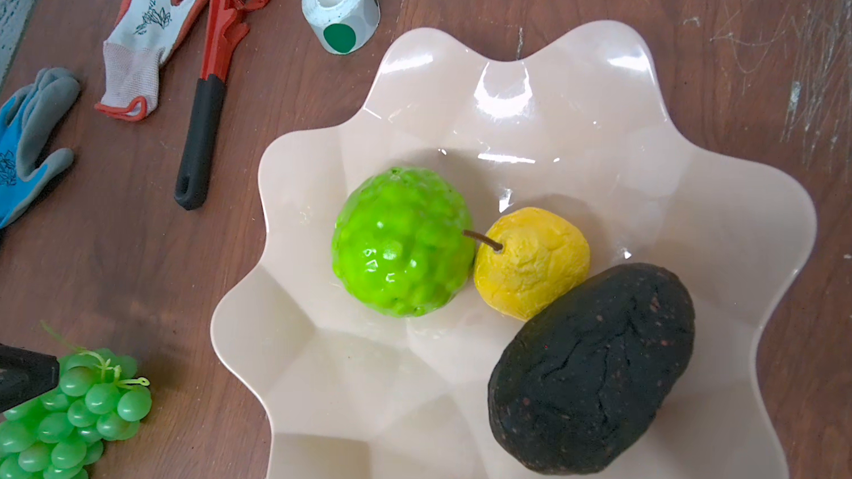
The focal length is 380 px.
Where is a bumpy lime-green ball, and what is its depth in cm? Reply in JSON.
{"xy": [403, 250], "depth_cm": 16.9}
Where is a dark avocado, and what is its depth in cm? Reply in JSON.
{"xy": [592, 363], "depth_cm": 13.7}
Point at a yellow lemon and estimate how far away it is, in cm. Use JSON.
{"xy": [539, 264], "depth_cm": 16.6}
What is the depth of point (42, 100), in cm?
38.1
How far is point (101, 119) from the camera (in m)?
0.389
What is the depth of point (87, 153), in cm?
38.4
